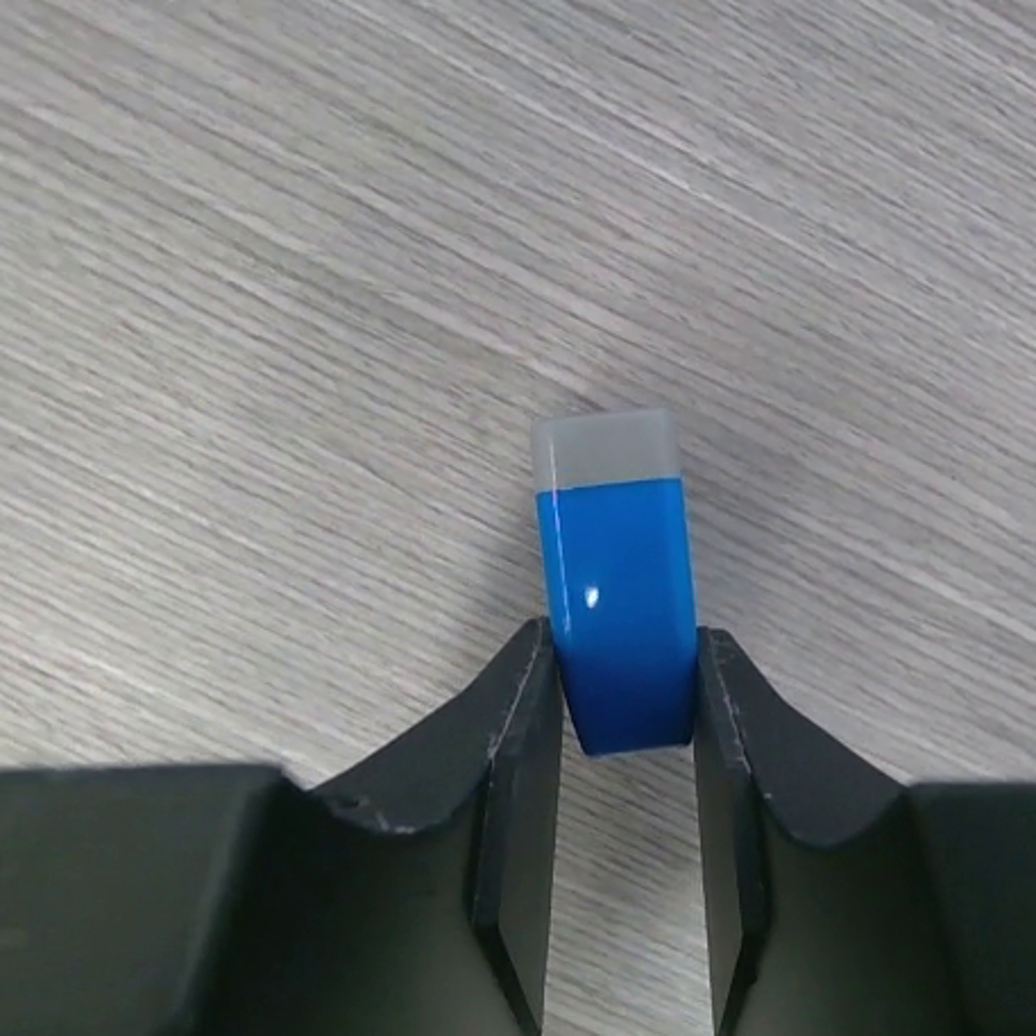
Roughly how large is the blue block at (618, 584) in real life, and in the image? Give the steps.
True span ≈ 4.8 cm
Opposite edges: (602, 416), (634, 748)
Span in pixels = √((634 − 602)² + (748 − 416)²) = 334 px
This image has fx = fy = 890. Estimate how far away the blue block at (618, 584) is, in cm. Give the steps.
Depth = focal length × true span / span in pixels = 890 × 4.8 / 334 = 12.8 cm
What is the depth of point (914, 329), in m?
0.177
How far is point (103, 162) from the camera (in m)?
0.162
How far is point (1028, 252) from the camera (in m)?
0.180
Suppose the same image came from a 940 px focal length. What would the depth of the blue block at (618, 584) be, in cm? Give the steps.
Depth = focal length × true span / span in pixels = 940 × 4.8 / 334 = 13.5 cm
